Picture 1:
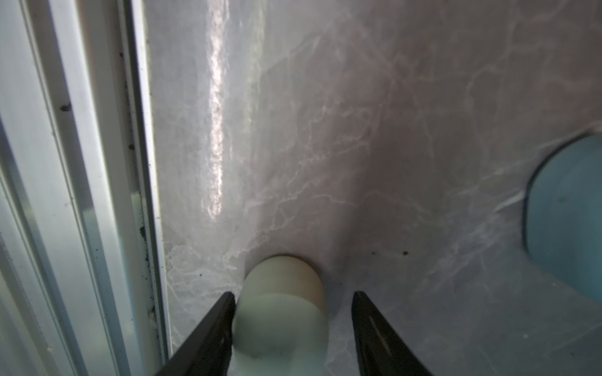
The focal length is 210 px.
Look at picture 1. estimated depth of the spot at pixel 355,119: 79 millimetres
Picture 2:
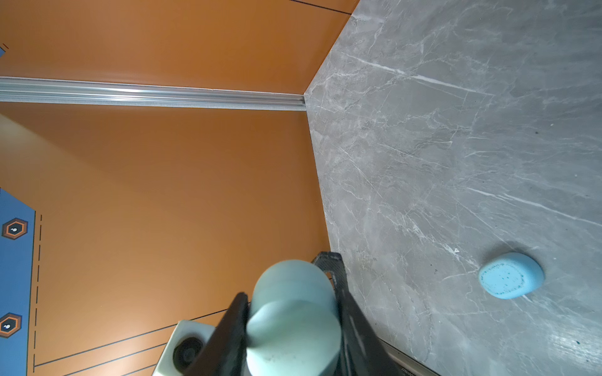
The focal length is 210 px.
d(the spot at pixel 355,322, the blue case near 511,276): 285 millimetres
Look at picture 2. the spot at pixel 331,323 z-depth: 82 millimetres
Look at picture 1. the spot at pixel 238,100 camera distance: 77 millimetres
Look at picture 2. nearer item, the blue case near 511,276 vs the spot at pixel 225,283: the blue case near 511,276
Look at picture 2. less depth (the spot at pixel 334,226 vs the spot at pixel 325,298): the spot at pixel 325,298
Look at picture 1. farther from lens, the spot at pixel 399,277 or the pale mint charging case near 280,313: the spot at pixel 399,277
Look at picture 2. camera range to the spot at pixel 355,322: 73 millimetres
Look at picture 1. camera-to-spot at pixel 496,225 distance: 93 millimetres
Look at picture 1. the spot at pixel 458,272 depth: 103 millimetres
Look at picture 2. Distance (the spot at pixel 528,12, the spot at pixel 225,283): 750 millimetres
